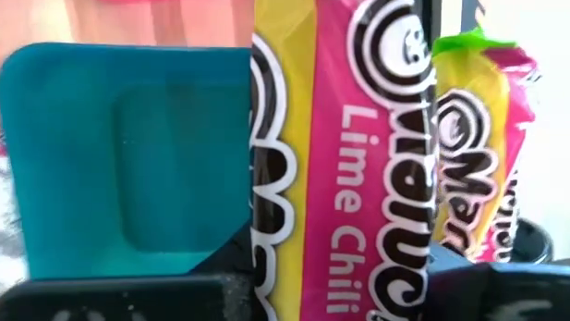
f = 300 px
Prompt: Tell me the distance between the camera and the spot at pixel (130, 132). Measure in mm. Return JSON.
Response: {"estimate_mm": 170}

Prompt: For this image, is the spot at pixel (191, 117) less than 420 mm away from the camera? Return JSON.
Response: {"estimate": true}

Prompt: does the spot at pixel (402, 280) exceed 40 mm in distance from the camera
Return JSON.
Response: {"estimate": true}

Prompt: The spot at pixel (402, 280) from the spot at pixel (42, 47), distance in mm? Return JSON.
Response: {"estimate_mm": 138}

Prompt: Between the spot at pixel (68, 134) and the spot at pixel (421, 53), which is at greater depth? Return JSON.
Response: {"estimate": "spot at pixel (68, 134)"}

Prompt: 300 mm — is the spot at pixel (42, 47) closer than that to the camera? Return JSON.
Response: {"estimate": true}

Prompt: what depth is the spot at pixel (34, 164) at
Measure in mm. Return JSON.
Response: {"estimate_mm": 119}

